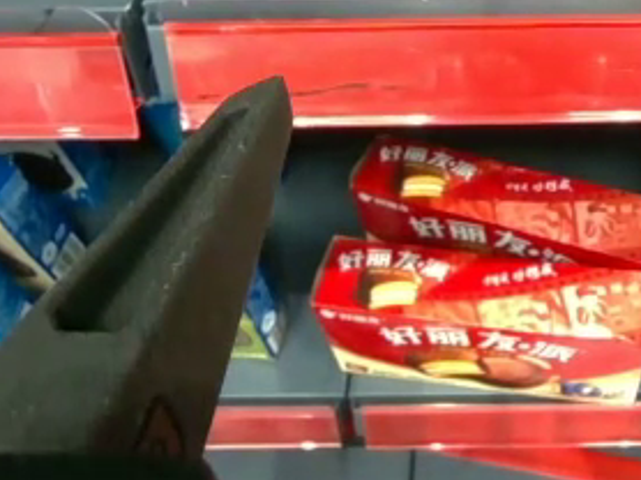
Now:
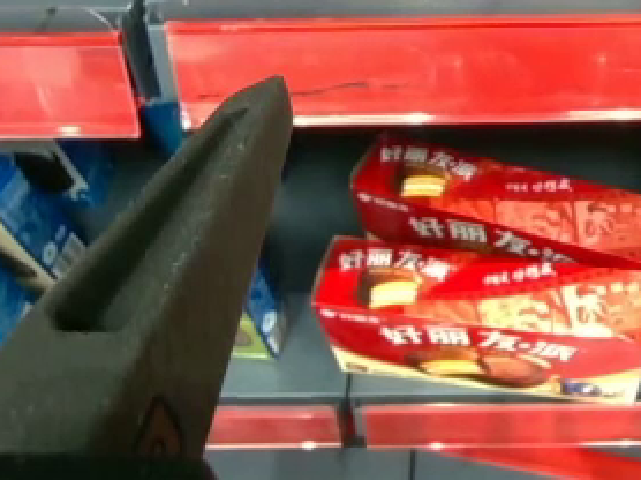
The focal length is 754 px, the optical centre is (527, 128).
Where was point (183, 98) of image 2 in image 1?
[182, 98]
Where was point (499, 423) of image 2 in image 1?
[499, 423]
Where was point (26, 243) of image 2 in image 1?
[25, 243]
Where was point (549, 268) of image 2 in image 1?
[550, 269]
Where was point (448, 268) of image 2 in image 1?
[448, 269]
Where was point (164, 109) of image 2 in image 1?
[163, 110]
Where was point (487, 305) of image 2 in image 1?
[487, 306]
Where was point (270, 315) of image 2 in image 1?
[270, 315]
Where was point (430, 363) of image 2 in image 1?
[429, 364]
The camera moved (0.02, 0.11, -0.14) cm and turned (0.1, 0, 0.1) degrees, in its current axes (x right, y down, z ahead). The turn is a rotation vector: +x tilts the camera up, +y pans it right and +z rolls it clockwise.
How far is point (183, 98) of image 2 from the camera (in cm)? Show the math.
Same point in image 1: (182, 98)
Lens distortion: small
Without the rotation = (182, 98) rotated by (-0.1, 0, -0.1) degrees = (182, 100)
Shift in y = 100 - 98 = 2 px, too small to triangulate
Depth by eye ≈ 27.7 cm
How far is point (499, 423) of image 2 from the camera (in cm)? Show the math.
Same point in image 1: (499, 423)
Lens distortion: small
Without the rotation = (499, 423) rotated by (-0.1, 0, -0.1) degrees = (499, 425)
Shift in y = 425 - 423 = 2 px, too small to triangulate
Depth by eye ≈ 59.6 cm
